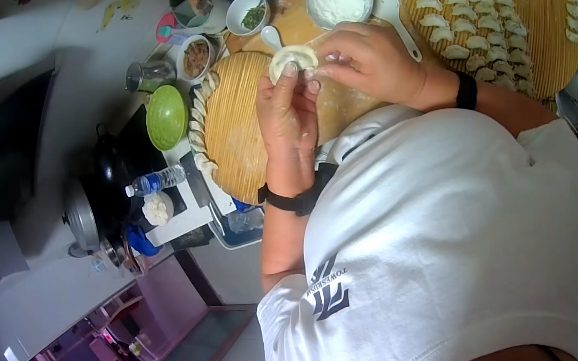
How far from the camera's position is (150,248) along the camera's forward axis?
1082mm

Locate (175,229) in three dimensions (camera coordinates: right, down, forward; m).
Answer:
(-0.455, 0.194, 0.940)

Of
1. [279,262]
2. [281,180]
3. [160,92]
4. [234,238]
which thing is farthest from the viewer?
[234,238]

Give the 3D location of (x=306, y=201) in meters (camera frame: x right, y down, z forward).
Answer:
(0.024, 0.029, 0.348)

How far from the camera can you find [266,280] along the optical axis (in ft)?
1.248

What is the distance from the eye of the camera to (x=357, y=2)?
0.434 meters

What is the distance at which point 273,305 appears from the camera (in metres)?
0.297

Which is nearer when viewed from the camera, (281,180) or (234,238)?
(281,180)

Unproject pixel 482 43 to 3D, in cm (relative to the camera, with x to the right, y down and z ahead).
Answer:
(37.5, -27.7, 34.8)

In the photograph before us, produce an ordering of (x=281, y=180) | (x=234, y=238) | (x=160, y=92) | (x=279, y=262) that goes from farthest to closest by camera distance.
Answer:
(x=234, y=238) → (x=160, y=92) → (x=279, y=262) → (x=281, y=180)

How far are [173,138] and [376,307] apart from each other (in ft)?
2.545

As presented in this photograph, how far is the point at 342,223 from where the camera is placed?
0.782 ft

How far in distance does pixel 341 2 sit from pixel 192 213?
2.602ft

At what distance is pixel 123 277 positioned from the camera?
1.279 m

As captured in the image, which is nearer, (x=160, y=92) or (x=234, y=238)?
(x=160, y=92)

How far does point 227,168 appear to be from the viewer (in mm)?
717

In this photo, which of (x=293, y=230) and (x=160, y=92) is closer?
(x=293, y=230)

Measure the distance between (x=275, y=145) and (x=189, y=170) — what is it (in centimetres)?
61.6

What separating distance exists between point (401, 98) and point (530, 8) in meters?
0.499

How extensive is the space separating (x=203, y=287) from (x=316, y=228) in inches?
86.83

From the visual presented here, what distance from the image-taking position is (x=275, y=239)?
369mm

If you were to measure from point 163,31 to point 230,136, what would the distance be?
1.208 feet

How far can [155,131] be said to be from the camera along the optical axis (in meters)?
0.762
